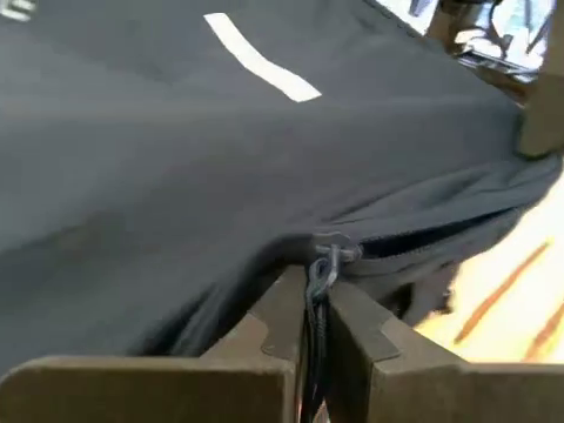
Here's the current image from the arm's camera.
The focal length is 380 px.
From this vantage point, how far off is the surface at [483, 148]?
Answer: 7.5 inches
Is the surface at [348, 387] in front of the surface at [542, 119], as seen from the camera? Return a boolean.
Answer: true
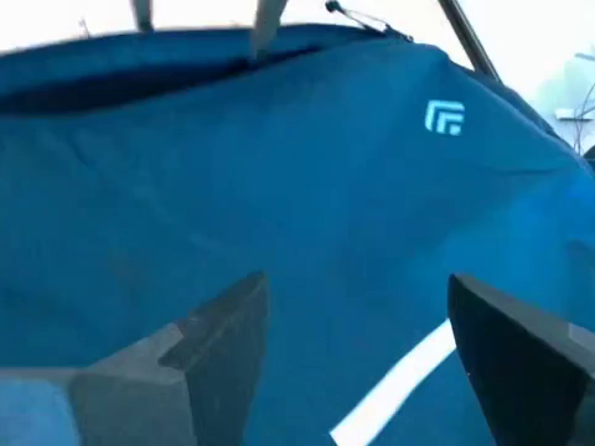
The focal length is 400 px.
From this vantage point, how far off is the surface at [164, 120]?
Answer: 8.5 inches
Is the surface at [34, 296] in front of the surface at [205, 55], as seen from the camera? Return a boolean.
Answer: true
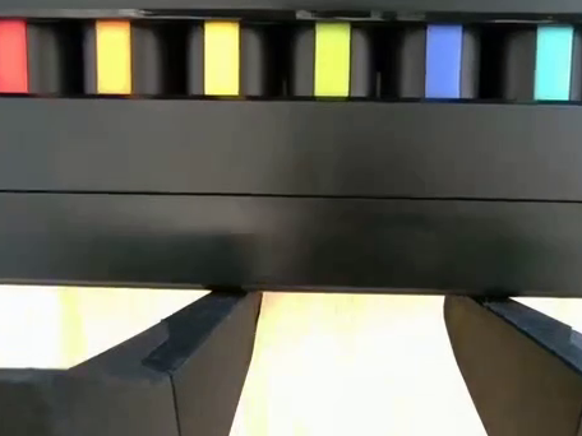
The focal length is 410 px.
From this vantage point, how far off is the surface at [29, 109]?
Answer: 3.7 inches
